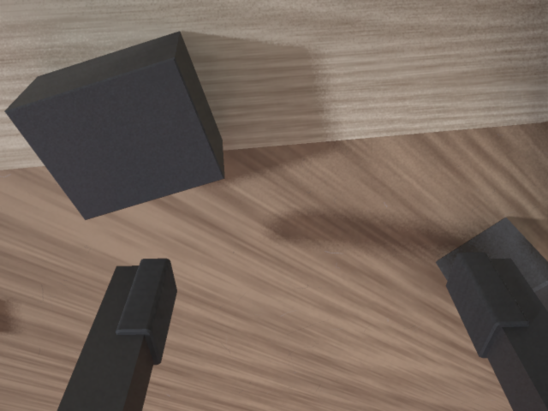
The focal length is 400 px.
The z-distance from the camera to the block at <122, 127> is 10 cm.
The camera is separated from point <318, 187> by 15 cm.
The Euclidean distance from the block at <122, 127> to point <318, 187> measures 7 cm.
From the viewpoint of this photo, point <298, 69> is 12 cm away.
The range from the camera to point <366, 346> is 22 cm.
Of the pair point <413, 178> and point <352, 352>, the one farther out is point <352, 352>.
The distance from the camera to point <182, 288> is 17 cm.
